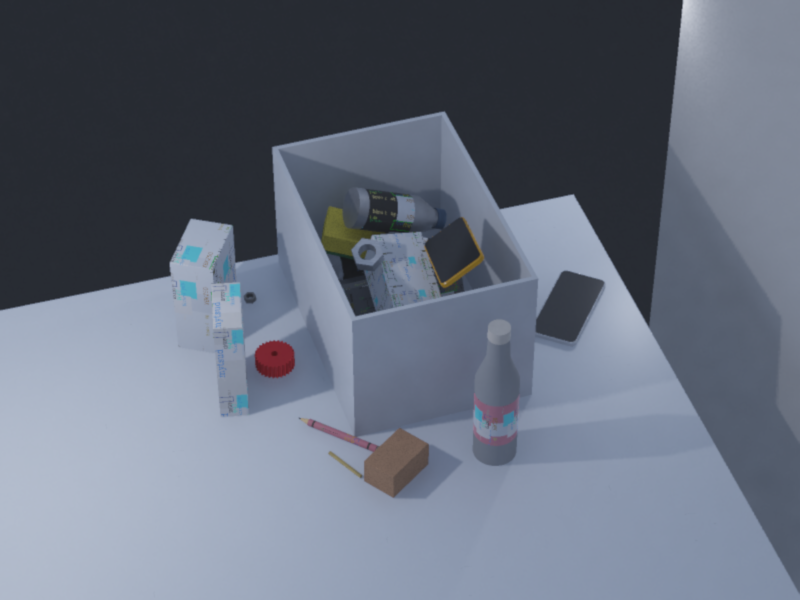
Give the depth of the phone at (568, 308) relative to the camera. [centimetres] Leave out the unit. 315
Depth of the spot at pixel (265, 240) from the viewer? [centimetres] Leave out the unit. 459
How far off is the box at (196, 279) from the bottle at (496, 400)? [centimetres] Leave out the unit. 47
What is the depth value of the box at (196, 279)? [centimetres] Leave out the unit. 300
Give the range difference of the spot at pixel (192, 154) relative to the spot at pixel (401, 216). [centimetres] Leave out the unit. 171
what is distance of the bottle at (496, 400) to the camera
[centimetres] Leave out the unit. 284
